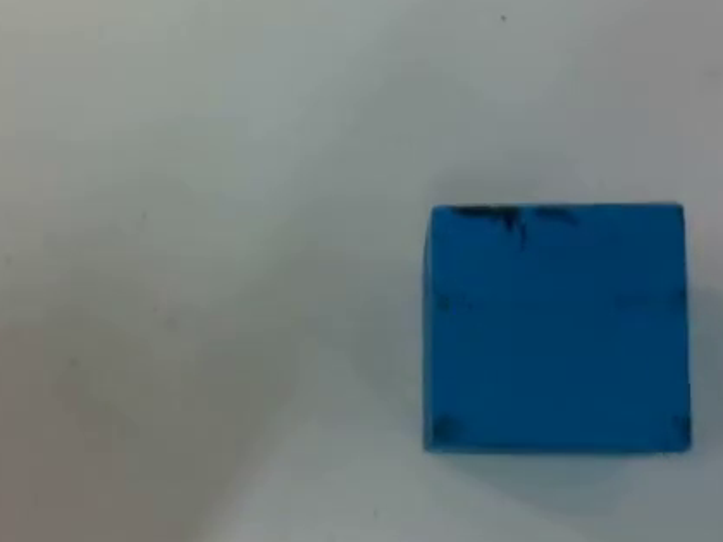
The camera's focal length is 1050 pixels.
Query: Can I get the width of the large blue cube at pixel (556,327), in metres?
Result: 0.050 m
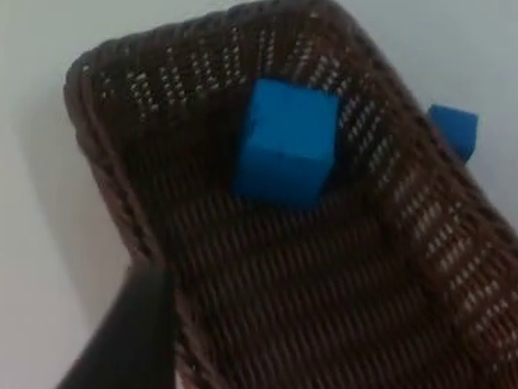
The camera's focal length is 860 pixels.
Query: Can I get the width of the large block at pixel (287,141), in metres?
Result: 0.053 m
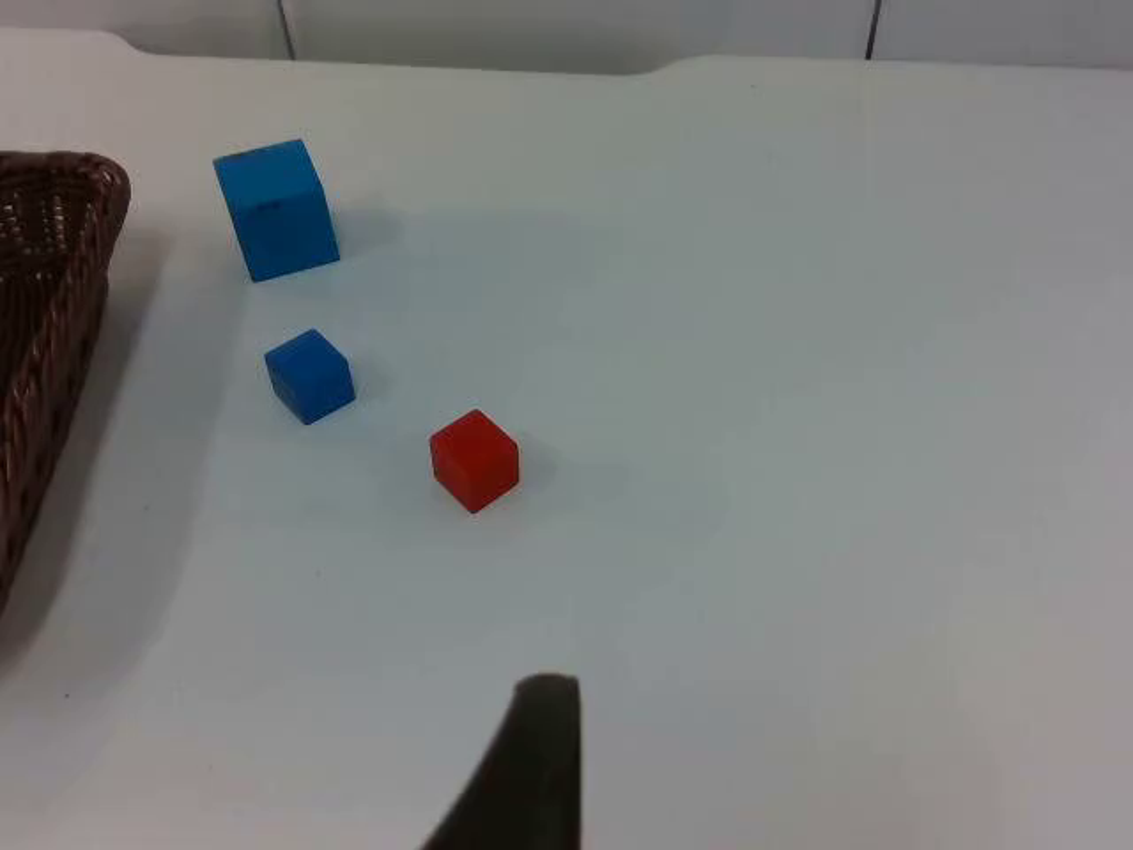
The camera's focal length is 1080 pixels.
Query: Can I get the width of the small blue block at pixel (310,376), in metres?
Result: 0.040 m
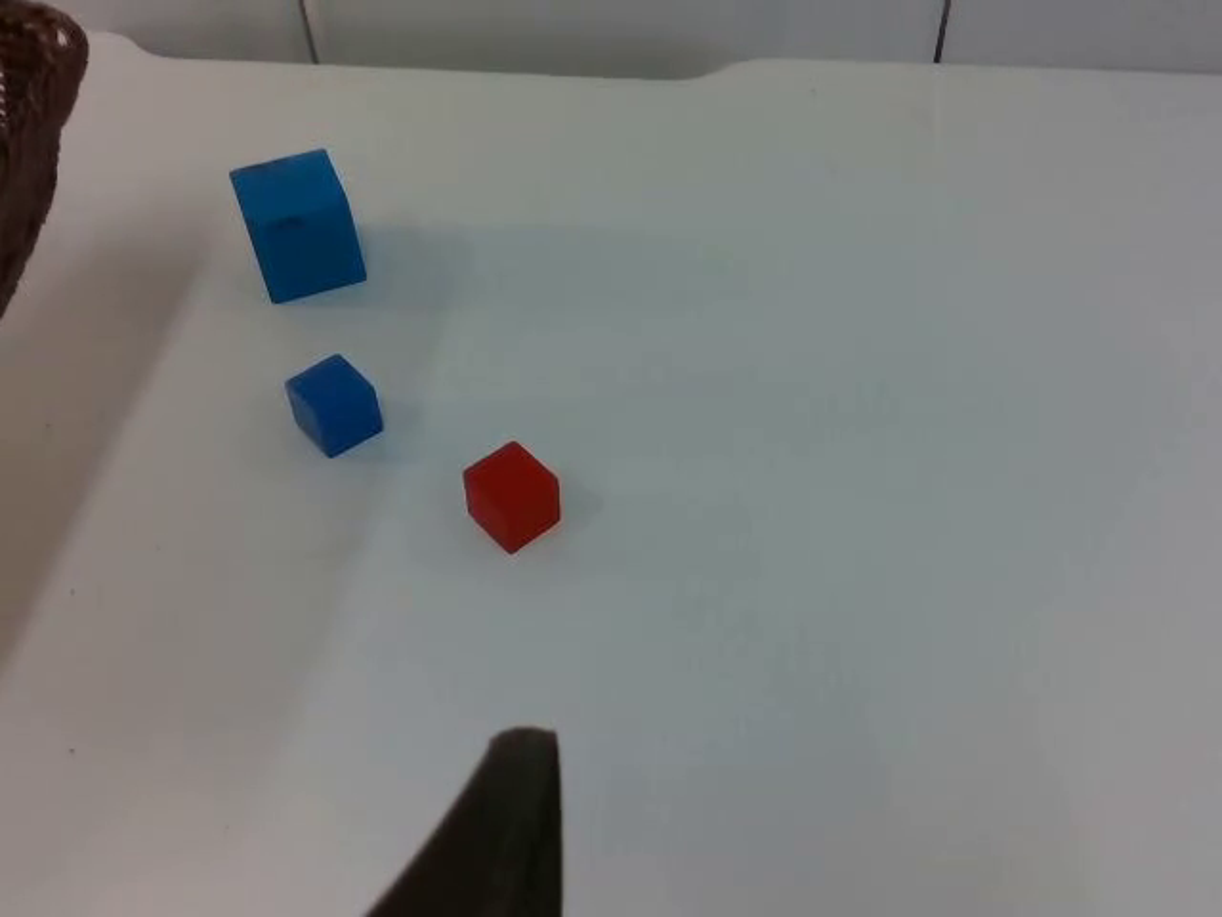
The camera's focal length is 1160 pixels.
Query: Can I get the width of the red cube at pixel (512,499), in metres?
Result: 0.039 m
